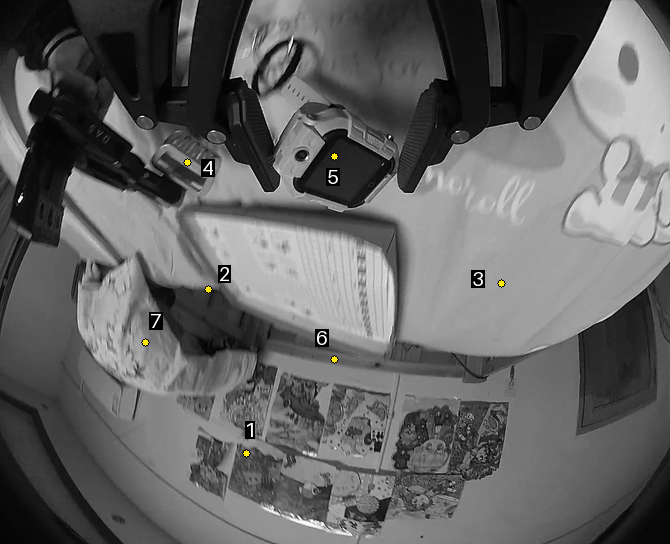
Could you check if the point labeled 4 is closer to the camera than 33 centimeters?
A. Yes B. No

A

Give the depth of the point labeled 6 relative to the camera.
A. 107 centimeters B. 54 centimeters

A

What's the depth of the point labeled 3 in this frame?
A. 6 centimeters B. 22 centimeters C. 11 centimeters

B

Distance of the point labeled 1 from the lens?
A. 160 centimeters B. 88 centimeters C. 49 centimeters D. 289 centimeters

B

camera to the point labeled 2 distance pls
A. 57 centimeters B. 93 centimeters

B

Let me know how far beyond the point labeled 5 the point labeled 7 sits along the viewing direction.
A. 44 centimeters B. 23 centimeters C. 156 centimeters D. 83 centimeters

A

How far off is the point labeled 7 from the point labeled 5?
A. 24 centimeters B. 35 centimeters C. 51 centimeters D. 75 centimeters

D

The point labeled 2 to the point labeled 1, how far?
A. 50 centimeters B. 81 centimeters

B

